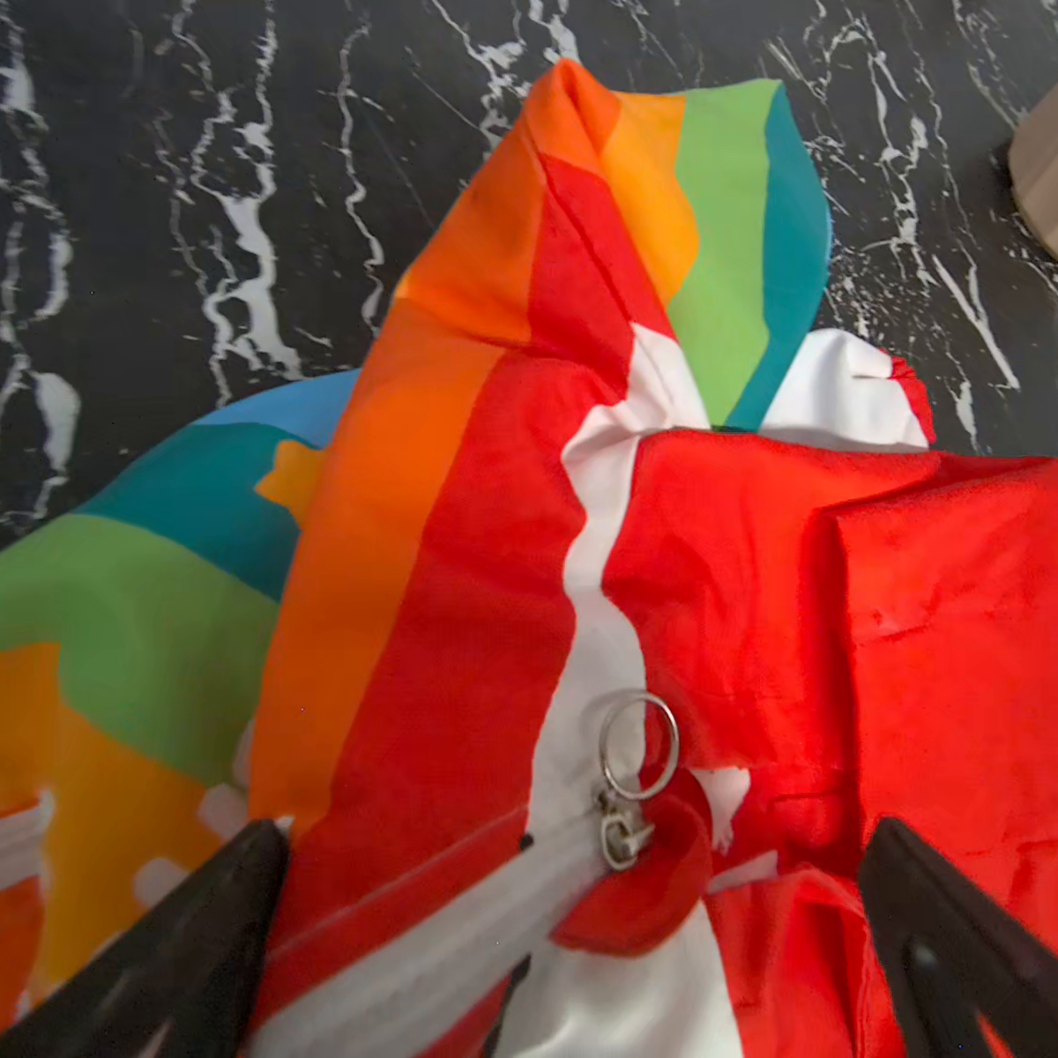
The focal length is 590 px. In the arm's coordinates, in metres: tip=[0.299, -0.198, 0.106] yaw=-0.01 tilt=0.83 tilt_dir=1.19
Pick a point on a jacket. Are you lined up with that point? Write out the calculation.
Jacket: pixel (447, 514)
Where the gripper would land if it went straight down: (547, 831)
Gap right in the image ≈ -0.022 m
Gap up in the image ≈ 0.058 m
Image right, in the arm's axes = (cos(yaw), sin(yaw)) = (cos(-0.01), sin(-0.01)) = (1.000, -0.010)
Image up, in the arm's axes = (-sin(yaw), cos(yaw)) = (0.010, 1.000)
Move = gap right × image right + gap up × image up = -0.022 × (1.000, -0.010) + 0.058 × (0.010, 1.000) = (-0.021, 0.058) m
Goal = tip + move = (0.299, -0.198) + (-0.021, 0.058) = (0.278, -0.140) m
Length of the move = √((-0.021)² + 0.058²) = 0.062 m
Lined up (within 0.02 m)? 0.062 ≥ 0.02, so no
